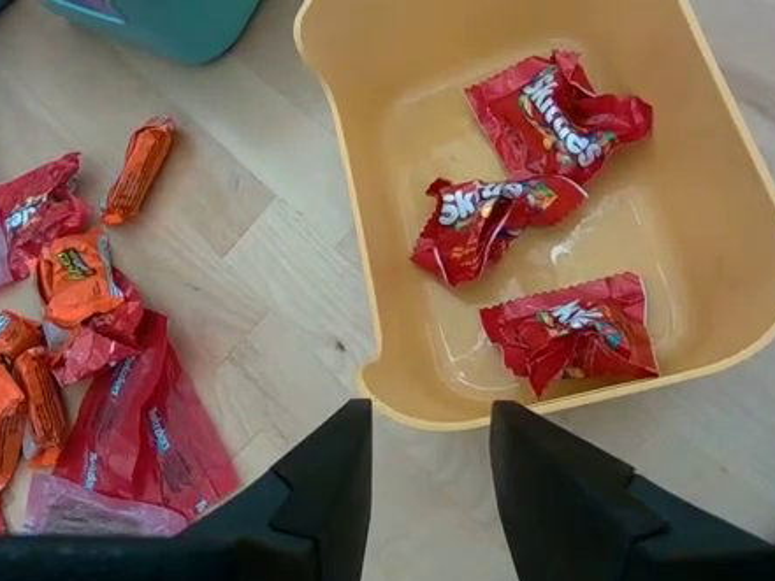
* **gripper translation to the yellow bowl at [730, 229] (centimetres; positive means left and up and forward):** [-11.2, +1.6, +10.1]
